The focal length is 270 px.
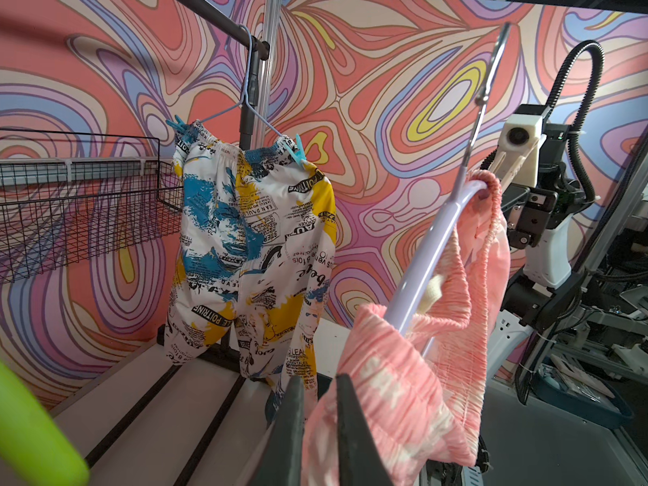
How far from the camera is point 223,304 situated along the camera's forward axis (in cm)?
51.8

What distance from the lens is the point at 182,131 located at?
1.782 ft

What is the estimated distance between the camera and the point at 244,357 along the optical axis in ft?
2.018

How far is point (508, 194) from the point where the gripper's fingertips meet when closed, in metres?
0.323

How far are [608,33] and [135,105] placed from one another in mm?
1040

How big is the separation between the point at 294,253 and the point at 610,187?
81.2 centimetres

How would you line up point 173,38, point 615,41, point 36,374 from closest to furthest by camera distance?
point 36,374 → point 173,38 → point 615,41

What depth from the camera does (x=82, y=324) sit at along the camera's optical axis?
1.842 feet

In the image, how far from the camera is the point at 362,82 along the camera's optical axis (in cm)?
79.0

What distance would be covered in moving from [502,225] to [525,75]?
2.037ft

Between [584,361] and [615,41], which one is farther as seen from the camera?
[584,361]

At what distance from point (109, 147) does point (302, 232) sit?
0.435 metres

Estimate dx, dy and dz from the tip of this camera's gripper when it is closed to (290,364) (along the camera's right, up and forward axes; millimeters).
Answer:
(-53, -137, 352)

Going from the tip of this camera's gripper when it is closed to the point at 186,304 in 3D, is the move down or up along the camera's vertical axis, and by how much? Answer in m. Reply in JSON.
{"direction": "down", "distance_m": 0.058}

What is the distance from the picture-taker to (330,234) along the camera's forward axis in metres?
0.408

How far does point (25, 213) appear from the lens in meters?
0.425

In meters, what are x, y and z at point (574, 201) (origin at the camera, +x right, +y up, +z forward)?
(0.358, 0.056, 0.398)

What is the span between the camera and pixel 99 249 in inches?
21.90

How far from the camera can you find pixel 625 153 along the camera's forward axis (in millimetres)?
665

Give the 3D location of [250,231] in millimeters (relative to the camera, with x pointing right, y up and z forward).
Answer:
(-135, 20, 493)

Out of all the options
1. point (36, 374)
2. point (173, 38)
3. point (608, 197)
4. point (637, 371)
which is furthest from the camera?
point (637, 371)

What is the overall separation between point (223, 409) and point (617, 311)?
3.324ft

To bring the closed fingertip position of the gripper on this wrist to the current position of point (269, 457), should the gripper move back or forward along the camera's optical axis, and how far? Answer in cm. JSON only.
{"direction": "back", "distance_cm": 3.3}

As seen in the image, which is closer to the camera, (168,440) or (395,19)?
(168,440)

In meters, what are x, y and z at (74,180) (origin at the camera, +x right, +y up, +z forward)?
(-0.453, 0.106, 0.478)

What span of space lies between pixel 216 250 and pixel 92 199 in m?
0.273

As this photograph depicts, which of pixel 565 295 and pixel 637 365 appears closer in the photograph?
pixel 565 295
